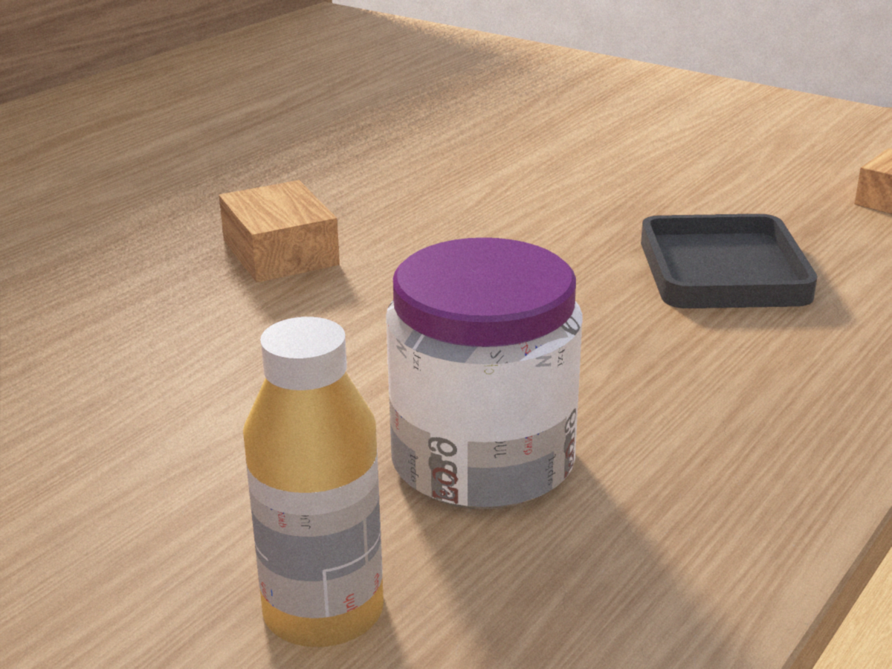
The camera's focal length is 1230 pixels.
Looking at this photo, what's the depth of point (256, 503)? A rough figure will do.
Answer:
46 cm
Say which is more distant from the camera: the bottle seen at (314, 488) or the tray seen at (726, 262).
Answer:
The tray
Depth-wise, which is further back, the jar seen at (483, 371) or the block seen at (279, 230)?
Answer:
The block
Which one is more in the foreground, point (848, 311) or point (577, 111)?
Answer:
Point (848, 311)
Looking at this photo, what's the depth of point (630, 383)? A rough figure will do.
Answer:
65 cm
